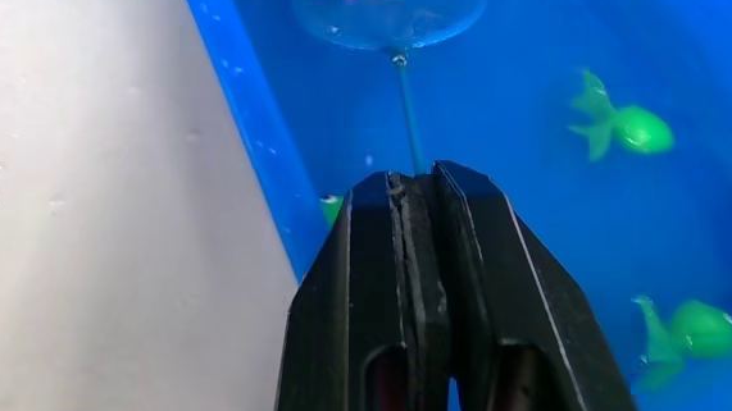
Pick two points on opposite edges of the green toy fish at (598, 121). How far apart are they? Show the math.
Physical size ≈ 3.3 cm
Edge pixels: (571, 103), (648, 154)
Apparent size = sqrt((648 - 571)^2 + (154 - 103)^2) = 92 px
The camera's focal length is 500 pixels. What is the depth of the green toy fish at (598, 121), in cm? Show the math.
Distance = focal length * physical size / apparent size = 500 * 3.3 / 92 = 17.9 cm
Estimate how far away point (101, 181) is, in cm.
16.5
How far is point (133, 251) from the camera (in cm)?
15.9
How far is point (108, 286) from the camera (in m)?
0.154
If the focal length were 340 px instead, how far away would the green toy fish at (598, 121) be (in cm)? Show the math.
Distance = focal length * physical size / apparent size = 340 * 3.3 / 92 = 12.2 cm
